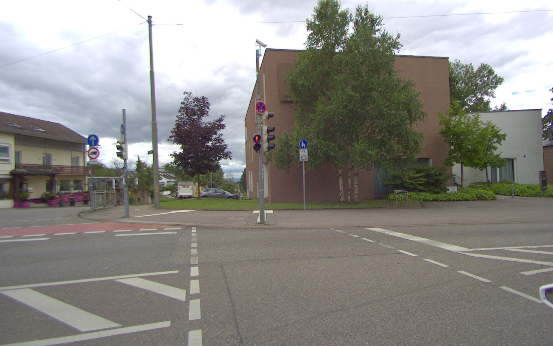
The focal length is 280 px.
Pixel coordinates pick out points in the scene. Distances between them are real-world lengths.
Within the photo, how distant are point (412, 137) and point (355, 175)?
6774 mm

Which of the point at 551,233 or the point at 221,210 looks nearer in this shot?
the point at 551,233

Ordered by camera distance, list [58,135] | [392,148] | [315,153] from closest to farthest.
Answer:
[315,153], [392,148], [58,135]

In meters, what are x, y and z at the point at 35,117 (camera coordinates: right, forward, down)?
(-31.96, 37.31, -7.30)

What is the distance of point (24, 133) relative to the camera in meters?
30.4

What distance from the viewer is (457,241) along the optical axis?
6.64 meters

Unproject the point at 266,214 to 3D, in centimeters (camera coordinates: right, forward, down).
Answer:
(-49, 1140, 150)

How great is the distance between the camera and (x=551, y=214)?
11.6 metres

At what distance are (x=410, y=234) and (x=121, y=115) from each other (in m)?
11.2

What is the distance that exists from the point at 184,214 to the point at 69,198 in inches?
1265

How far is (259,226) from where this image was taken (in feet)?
28.8

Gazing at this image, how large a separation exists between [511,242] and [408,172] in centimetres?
1248

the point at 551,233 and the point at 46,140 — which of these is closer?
the point at 551,233

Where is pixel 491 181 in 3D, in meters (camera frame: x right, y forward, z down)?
(17.74, 23.61, 0.49)

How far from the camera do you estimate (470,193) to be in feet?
60.3

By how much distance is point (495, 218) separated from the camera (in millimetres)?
10302

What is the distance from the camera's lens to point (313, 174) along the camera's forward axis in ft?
64.1

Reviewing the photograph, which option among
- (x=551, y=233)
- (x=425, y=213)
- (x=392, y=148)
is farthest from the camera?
(x=392, y=148)

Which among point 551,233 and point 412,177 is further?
point 412,177

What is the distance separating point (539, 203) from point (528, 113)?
616 inches

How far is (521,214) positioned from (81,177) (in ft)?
148

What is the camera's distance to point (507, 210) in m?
12.8

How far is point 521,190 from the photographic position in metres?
20.4
